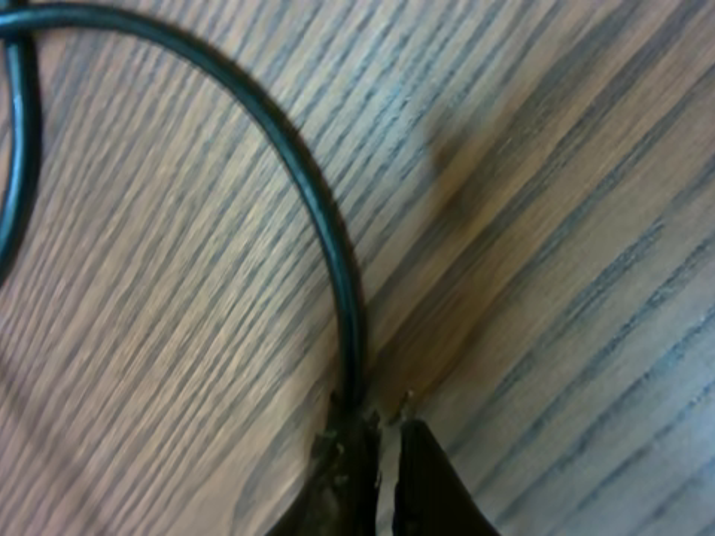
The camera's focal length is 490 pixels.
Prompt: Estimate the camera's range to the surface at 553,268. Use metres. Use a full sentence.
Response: Looking through the camera, the surface at 553,268 is about 0.090 metres away.

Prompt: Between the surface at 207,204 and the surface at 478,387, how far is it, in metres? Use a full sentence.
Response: A string stretched from the surface at 478,387 to the surface at 207,204 would measure 0.071 metres.

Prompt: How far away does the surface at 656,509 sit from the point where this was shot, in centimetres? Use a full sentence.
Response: Seen from the camera, the surface at 656,509 lies at a depth of 9.6 centimetres.

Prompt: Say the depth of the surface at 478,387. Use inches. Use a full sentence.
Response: The surface at 478,387 sits 4.0 inches from the camera.

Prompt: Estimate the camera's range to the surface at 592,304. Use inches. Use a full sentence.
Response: The camera sees the surface at 592,304 at a depth of 3.5 inches.

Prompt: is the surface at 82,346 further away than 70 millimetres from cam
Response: Yes.

